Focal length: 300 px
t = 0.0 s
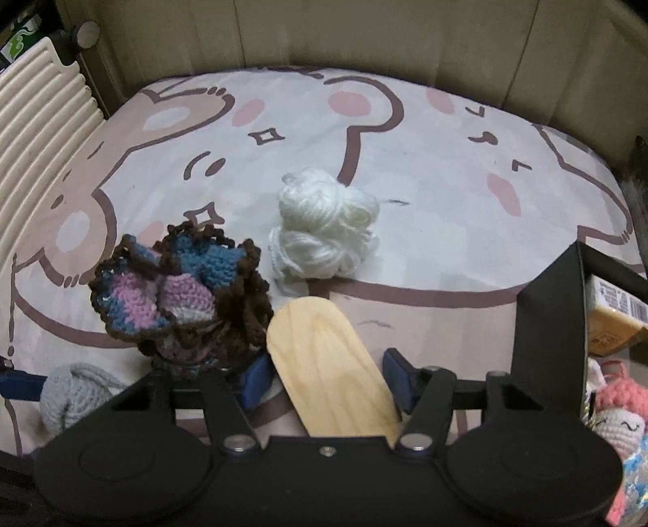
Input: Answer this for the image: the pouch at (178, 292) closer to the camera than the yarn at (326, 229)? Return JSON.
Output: {"estimate": true}
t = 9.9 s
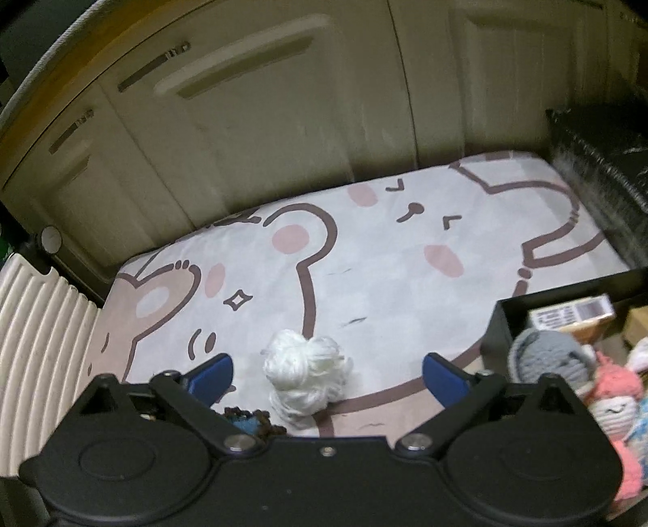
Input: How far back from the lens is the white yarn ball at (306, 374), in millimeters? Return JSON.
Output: {"estimate_mm": 207}
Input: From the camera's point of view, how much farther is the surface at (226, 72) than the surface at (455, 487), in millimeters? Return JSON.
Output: {"estimate_mm": 231}
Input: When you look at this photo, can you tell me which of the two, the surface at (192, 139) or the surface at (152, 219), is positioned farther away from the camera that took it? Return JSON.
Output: {"estimate": "surface at (152, 219)"}
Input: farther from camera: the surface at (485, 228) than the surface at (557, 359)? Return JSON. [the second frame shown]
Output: {"estimate": true}
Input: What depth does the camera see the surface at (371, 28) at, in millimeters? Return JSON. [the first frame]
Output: {"estimate_mm": 257}
